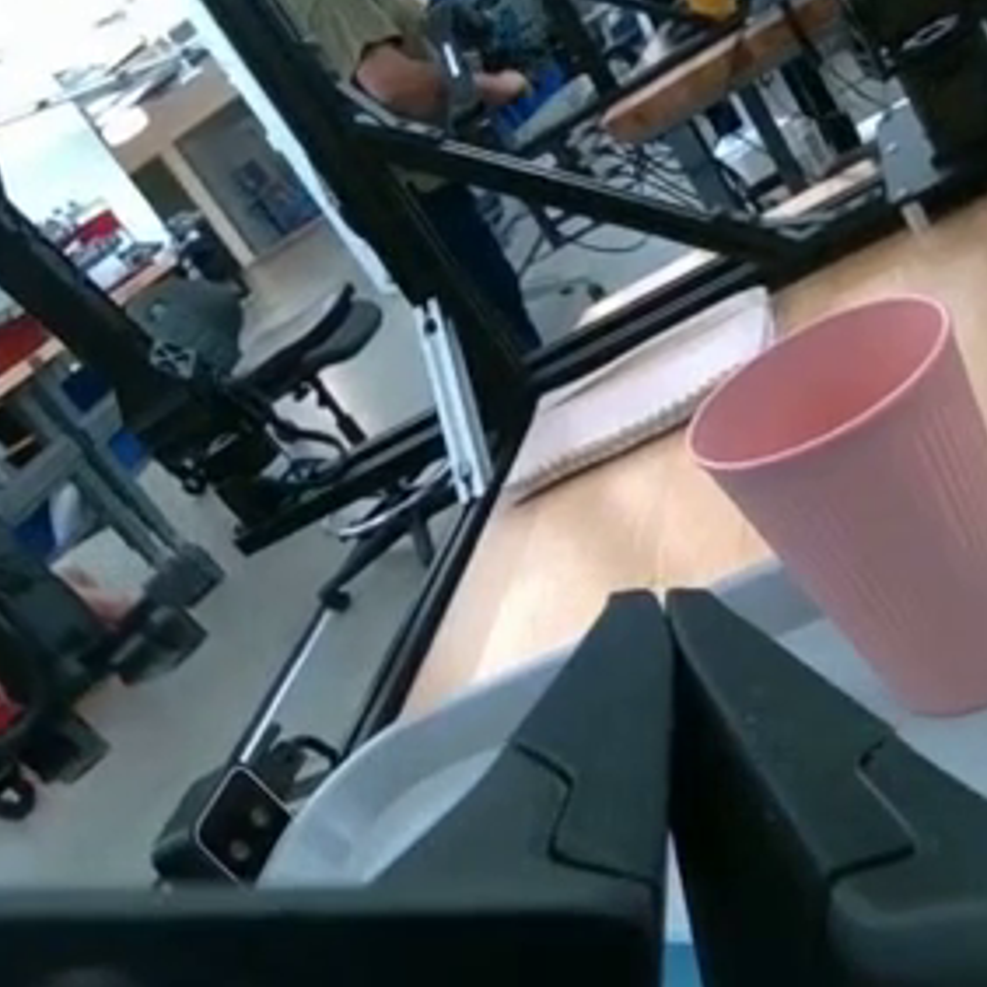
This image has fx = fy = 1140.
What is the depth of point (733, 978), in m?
0.08
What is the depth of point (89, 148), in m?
5.14
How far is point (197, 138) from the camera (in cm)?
515.1
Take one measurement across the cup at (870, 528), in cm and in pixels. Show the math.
Physical span ≈ 12.2 cm
Edge pixels: (802, 333), (935, 713)
Span in pixels = √((935 − 802)² + (713 − 333)²) = 403 px
